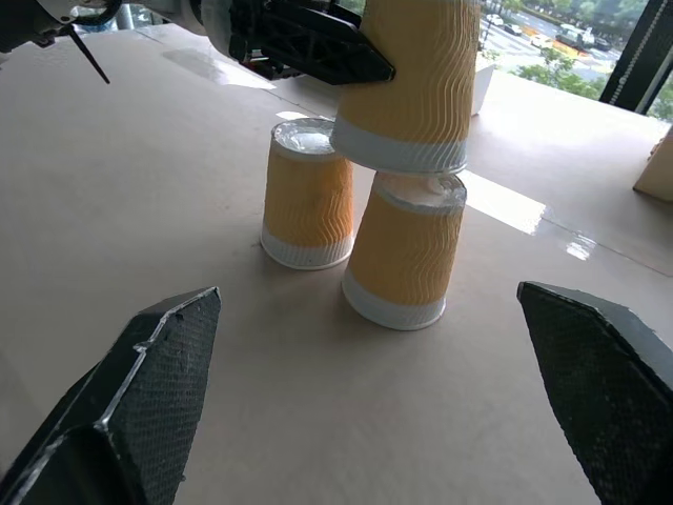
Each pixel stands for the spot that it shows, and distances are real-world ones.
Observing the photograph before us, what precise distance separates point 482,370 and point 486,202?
0.18 metres

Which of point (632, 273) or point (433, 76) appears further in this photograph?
point (632, 273)

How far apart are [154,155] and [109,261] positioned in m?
0.15

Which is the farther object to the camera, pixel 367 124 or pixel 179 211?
pixel 179 211

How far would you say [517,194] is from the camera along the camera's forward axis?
0.37 meters

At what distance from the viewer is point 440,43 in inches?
7.29

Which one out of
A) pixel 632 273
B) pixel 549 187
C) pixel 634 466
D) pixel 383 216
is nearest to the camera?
pixel 634 466

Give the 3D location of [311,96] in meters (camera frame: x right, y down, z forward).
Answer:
(-0.024, -0.197, 0.526)

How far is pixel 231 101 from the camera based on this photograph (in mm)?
498

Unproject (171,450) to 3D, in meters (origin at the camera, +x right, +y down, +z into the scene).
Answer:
(-0.027, 0.034, 0.071)

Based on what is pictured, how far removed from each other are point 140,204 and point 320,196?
159 mm

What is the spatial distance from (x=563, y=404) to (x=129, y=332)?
0.08 meters

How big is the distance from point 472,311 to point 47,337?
24.7 centimetres

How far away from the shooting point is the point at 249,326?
0.24m

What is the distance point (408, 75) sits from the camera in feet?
0.63

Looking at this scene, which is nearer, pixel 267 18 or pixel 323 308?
pixel 267 18

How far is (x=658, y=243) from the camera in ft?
1.09

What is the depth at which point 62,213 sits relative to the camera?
12.53 inches

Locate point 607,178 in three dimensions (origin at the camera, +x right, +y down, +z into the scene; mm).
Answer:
(278, -74, 413)

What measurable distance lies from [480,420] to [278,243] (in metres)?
0.17

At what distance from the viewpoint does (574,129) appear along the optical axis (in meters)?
0.52

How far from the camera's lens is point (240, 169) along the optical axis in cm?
38.2

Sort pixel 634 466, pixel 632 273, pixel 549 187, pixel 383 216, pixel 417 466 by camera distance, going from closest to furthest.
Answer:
1. pixel 634 466
2. pixel 417 466
3. pixel 383 216
4. pixel 632 273
5. pixel 549 187
